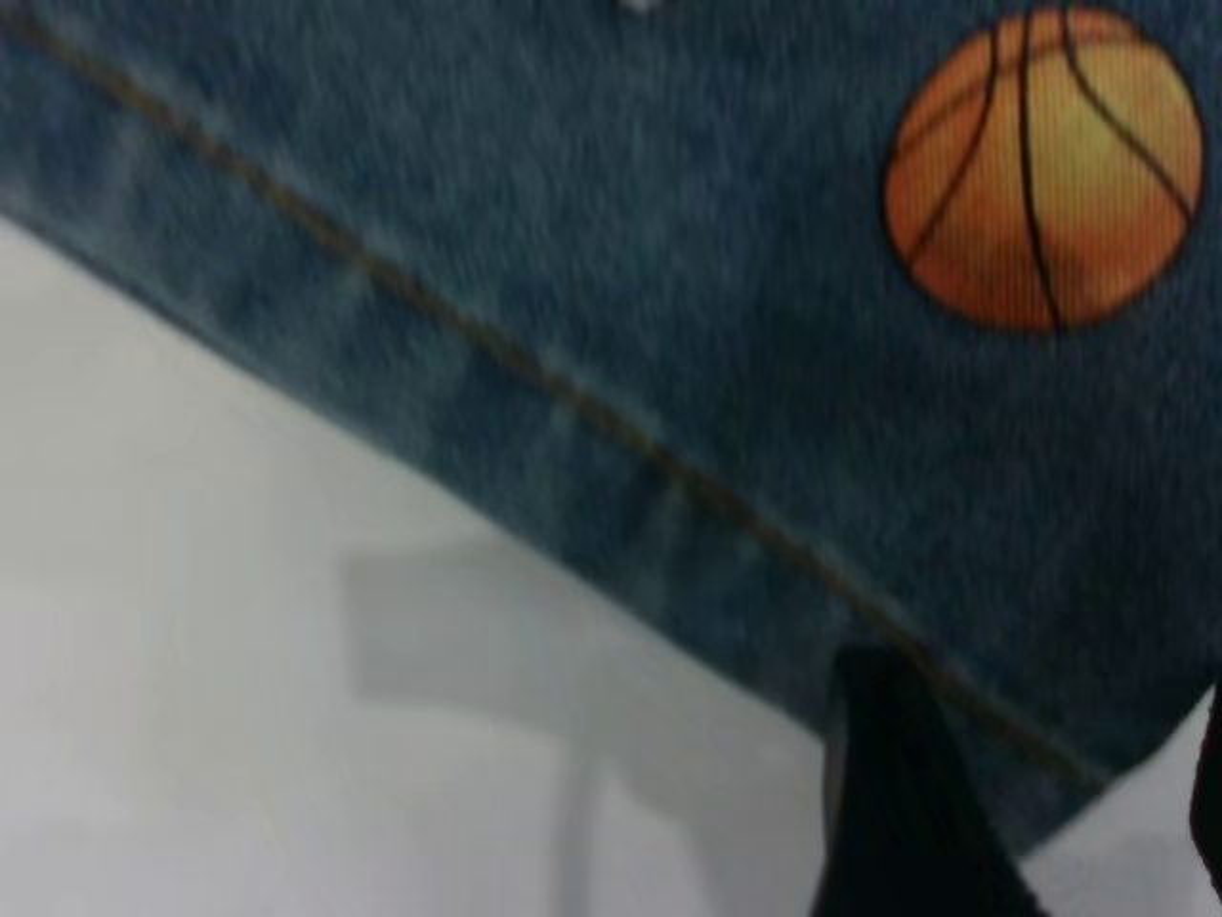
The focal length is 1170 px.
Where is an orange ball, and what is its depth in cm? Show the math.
Pixel: (1045, 165)
Endpoints: (941, 67), (1155, 280)
Apparent size = √((1155 − 941)² + (280 − 67)²) = 302 px
Physical size ≈ 2.9 cm
Distance from the camera = focal length × physical size ÷ apparent size = 1170 × 2.9 ÷ 302 = 11.2 cm
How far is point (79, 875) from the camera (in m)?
0.154
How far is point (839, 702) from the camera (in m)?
0.119
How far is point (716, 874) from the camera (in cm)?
15.5
